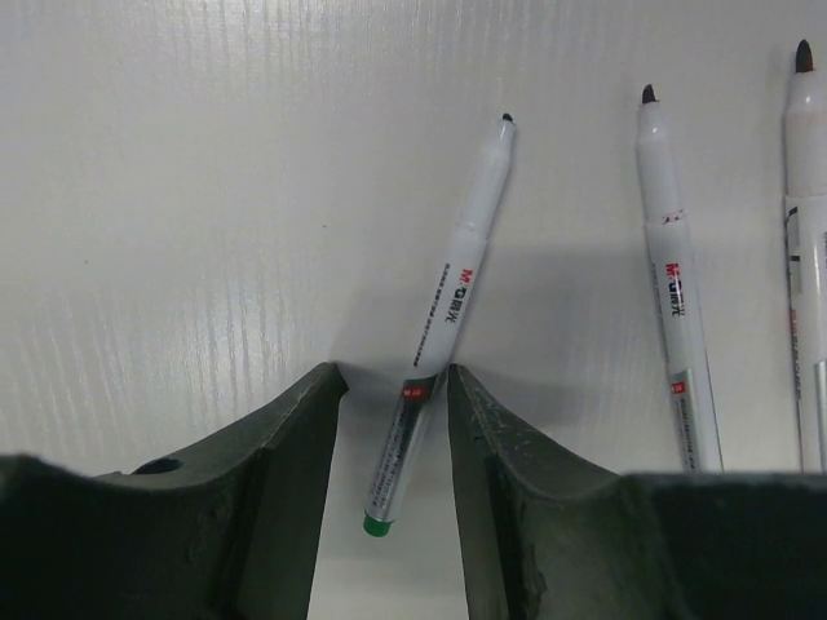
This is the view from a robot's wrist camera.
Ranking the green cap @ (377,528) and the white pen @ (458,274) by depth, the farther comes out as the green cap.
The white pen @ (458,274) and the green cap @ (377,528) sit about 0.087 m from each other.
